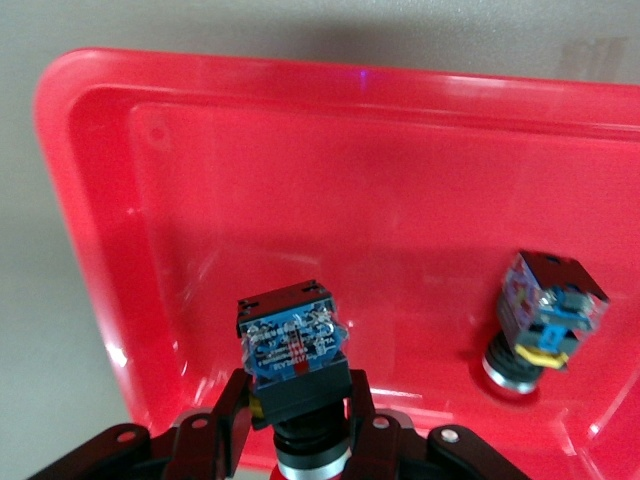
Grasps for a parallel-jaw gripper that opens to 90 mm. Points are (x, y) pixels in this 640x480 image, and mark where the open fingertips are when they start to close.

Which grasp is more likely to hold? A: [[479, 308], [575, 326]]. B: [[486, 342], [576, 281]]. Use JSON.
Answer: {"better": "A", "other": "too_narrow"}

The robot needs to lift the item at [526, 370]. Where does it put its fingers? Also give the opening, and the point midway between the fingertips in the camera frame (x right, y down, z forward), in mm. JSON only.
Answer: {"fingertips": [[475, 358], [593, 259]], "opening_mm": 84, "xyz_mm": [110, 37, 206]}

